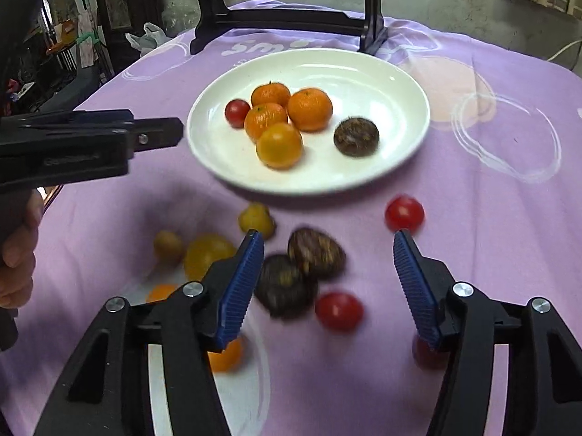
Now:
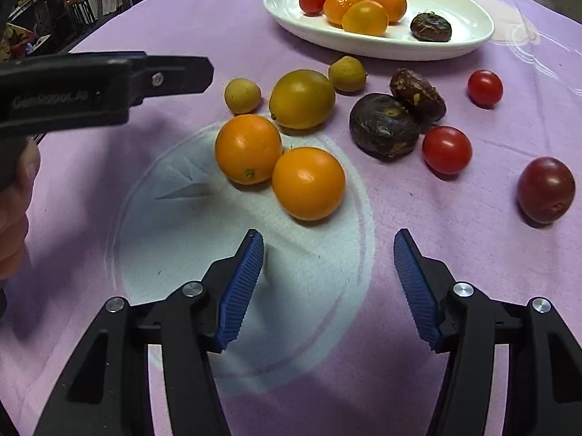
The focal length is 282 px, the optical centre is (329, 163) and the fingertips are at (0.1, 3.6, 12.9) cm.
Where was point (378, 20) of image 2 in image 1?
[290, 147]
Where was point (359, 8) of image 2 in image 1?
[271, 135]
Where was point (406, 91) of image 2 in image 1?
[296, 260]
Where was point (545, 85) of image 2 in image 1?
[488, 184]
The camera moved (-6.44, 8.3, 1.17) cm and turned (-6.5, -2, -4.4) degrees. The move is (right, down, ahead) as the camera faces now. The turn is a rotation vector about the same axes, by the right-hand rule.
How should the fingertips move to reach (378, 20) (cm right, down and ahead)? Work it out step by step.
Same point in image 1: (290, 147)
Lens distortion: too large to triangulate
Depth by eye ≈ 22.0 cm
Right of the camera ≈ 4.2 cm
Down from the camera ≈ -12.4 cm
From the fingertips = (right, down, depth) - fingertips = (4.2, -12.4, 22.0) - (0.1, 3.6, 12.9) = (4.1, -16.0, 9.1) cm
Is that point where the fingertips would close? no
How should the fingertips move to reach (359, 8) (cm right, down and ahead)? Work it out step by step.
Same point in image 1: (271, 135)
Lens distortion: too large to triangulate
Depth by eye ≈ 21.8 cm
Right of the camera ≈ 2.6 cm
Down from the camera ≈ -13.5 cm
From the fingertips = (right, down, depth) - fingertips = (2.6, -13.5, 21.8) - (0.1, 3.6, 12.9) = (2.5, -17.1, 8.9) cm
Is that point where the fingertips would close? no
